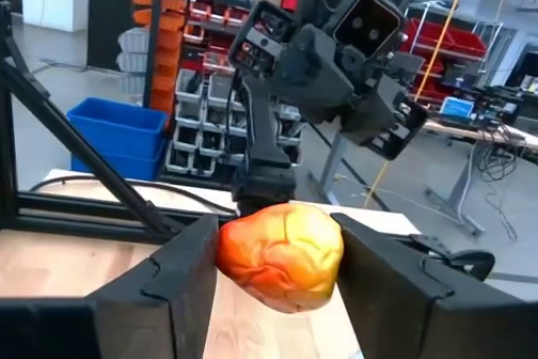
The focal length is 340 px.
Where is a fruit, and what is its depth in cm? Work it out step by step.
Location: (281, 245)
Opposite edges: (218, 238), (337, 269)
Apparent size = √((337 - 218)² + (269 - 238)²) = 123 px
True size ≈ 3.2 cm
Distance = focal length × true size / apparent size = 340 × 3.2 / 123 = 8.8 cm
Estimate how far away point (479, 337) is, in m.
0.047
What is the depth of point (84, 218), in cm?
51.0
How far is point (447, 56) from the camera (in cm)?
451.0
